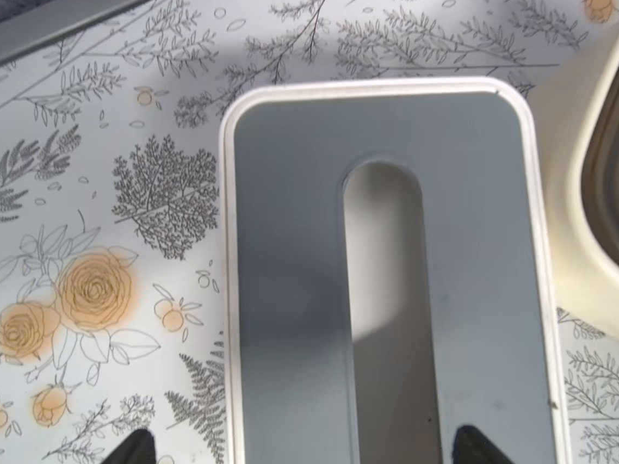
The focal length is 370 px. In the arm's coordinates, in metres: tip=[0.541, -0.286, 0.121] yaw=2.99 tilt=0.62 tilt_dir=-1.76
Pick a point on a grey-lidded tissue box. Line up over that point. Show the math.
Grey-lidded tissue box: at (280, 279)
Going straight down, the gripper lands at: (296, 398)
Gap right in the image ≈ -0.006 m
Gap up in the image ≈ 0.041 m
Image right, in the arm's axes = (cos(yaw), sin(yaw)) = (cos(2.99), sin(2.99)) = (-0.989, 0.151)
Image up, in the arm's axes = (-sin(yaw), cos(yaw)) = (-0.151, -0.989)
Move = gap right * image right + gap up * image up = -0.006 * (-0.989, 0.151) + 0.041 * (-0.151, -0.989) = (0.000, -0.041) m
Target = tip + move = (0.541, -0.286) + (0.000, -0.041) = (0.541, -0.327) m
Distance to move = sqrt(0.000^2 + (-0.041)^2) = 0.041 m
Lined up already (within 0.02 m)? 0.041 >= 0.02, so no
